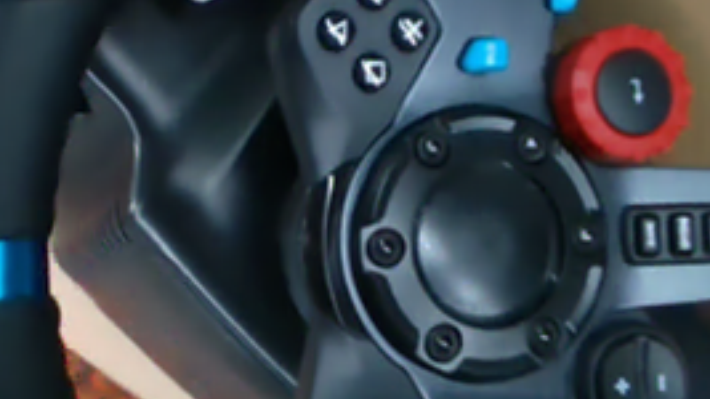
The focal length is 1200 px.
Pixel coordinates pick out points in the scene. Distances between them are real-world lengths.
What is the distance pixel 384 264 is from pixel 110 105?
10.6cm

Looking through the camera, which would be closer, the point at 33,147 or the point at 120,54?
the point at 33,147

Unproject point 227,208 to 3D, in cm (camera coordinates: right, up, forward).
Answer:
(-3.7, -0.3, 35.3)

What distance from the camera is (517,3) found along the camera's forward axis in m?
0.316

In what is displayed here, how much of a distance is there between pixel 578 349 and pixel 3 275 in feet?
0.497

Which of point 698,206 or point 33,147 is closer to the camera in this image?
point 33,147

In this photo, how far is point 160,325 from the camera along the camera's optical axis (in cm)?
42.1

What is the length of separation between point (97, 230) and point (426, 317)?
0.131m

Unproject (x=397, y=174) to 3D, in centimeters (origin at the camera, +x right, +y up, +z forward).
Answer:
(1.0, 0.6, 30.3)

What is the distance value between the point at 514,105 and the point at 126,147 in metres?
0.116

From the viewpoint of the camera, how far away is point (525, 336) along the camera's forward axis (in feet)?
1.029

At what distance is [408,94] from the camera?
30.9 cm

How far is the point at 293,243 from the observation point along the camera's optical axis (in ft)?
1.101

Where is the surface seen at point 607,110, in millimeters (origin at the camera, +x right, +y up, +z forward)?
(64, 23, 319)

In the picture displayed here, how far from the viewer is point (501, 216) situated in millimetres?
312

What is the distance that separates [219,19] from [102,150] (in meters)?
0.061

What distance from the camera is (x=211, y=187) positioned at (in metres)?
0.352

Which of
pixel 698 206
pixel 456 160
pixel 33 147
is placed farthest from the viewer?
pixel 698 206

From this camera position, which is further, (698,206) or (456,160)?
(698,206)

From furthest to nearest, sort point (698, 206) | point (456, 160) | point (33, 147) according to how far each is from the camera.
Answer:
point (698, 206)
point (456, 160)
point (33, 147)

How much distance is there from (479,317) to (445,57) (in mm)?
66

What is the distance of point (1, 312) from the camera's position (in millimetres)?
251

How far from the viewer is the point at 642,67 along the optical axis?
0.323 meters
